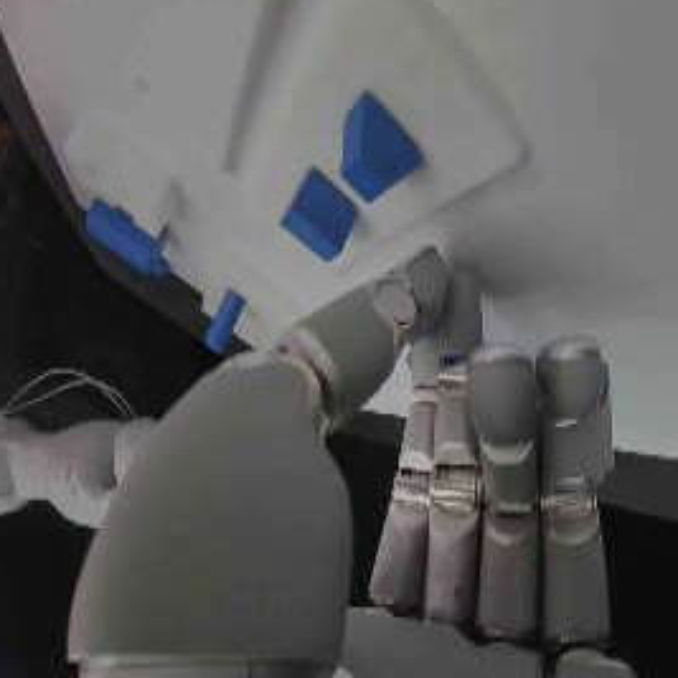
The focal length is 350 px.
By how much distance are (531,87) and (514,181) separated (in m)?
0.025

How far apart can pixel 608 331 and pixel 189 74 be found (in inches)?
6.43

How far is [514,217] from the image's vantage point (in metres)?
0.096

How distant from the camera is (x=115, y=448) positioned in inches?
14.18

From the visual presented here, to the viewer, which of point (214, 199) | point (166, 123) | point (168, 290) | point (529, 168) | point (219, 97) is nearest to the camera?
point (529, 168)

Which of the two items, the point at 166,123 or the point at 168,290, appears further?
the point at 168,290

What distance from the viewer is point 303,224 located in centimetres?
11.1

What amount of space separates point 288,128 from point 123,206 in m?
0.177

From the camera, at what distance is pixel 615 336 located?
0.332 feet

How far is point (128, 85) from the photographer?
0.118 m

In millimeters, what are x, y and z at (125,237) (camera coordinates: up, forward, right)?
(65, 227, -157)

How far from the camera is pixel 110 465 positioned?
1.167ft

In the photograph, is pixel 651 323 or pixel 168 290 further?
pixel 168 290

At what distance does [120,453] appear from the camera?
1.145 ft

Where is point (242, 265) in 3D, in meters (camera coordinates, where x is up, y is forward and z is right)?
(0.039, 0.219, -0.062)

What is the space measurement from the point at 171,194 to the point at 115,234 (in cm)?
7.5

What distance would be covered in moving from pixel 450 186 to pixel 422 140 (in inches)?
0.53

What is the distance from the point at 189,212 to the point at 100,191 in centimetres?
7.3

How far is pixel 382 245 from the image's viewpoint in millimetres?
144

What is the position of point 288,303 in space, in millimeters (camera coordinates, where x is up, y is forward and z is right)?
(19, 231, -34)

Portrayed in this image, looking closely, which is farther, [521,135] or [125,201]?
[125,201]

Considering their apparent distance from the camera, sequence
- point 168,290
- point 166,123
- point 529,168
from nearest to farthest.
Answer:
point 529,168
point 166,123
point 168,290

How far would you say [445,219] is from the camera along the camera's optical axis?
0.114 m
